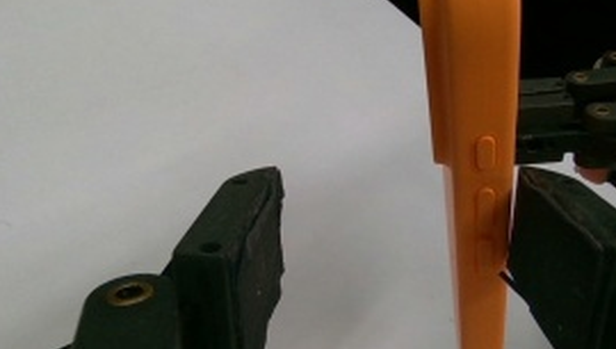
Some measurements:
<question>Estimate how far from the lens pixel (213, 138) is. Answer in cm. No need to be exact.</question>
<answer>roughly 33 cm</answer>
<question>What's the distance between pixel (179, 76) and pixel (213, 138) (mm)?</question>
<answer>roughly 57 mm</answer>
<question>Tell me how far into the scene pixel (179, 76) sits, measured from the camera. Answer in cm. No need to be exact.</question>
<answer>roughly 35 cm</answer>
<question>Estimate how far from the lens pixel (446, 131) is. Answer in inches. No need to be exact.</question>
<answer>roughly 4 in</answer>
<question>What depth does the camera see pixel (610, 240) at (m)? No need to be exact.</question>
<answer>roughly 0.07 m</answer>
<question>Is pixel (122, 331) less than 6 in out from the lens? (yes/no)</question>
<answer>yes</answer>
